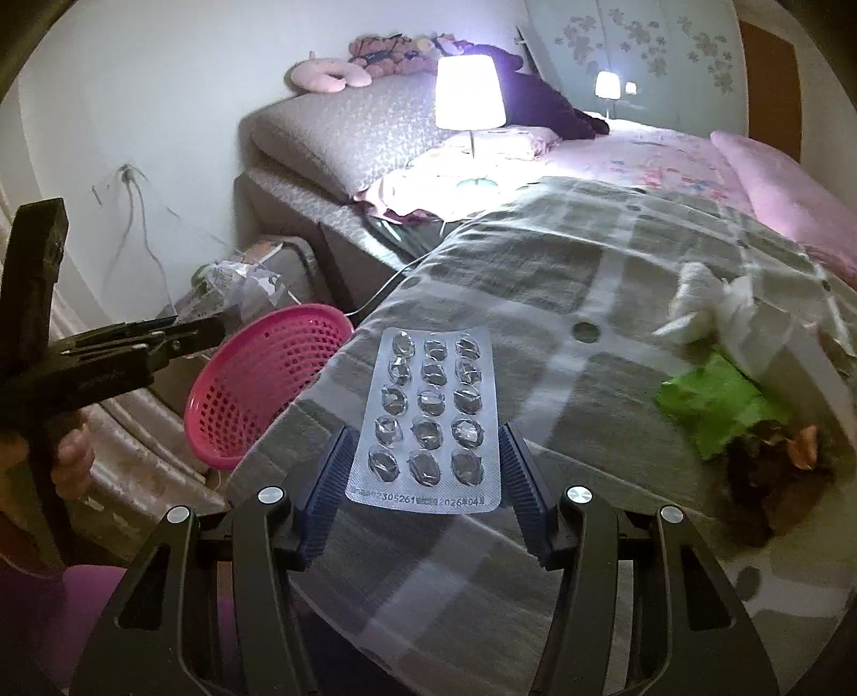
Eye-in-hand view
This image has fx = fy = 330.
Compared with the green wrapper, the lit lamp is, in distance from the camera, farther.
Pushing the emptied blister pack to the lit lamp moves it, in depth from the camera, farther
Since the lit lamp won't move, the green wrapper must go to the left in the image to meet it.
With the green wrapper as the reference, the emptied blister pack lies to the left in the picture.
